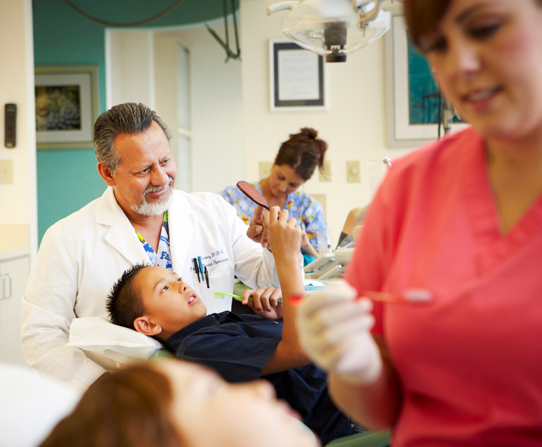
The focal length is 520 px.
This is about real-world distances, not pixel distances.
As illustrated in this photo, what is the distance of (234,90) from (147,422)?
5.28 metres

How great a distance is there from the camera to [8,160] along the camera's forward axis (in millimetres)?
2842

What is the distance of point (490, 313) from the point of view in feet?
1.94

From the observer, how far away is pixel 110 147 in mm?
1772

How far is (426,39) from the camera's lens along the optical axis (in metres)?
0.64

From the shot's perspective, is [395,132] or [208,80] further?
[208,80]

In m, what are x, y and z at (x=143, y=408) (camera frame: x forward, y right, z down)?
(0.60, -0.15, 0.21)

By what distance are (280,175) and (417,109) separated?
108cm

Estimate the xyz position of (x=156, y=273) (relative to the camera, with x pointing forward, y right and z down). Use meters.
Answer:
(1.52, -0.33, 0.15)

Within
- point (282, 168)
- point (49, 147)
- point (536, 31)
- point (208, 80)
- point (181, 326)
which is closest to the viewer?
point (536, 31)

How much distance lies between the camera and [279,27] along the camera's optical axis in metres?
3.34

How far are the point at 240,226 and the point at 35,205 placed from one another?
151 centimetres

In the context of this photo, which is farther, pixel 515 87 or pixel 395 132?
pixel 395 132

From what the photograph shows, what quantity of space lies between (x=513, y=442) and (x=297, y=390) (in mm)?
784

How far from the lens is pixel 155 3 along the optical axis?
158 inches

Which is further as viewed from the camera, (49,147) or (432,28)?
(49,147)

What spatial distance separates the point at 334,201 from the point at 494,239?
2.76 metres

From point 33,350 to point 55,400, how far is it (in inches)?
31.0

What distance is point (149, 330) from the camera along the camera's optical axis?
1.44 m

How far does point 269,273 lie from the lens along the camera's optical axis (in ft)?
5.99

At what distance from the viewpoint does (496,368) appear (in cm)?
60

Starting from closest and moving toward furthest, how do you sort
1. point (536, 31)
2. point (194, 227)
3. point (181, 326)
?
point (536, 31)
point (181, 326)
point (194, 227)

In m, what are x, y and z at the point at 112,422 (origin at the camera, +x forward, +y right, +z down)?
(0.58, -0.18, 0.22)
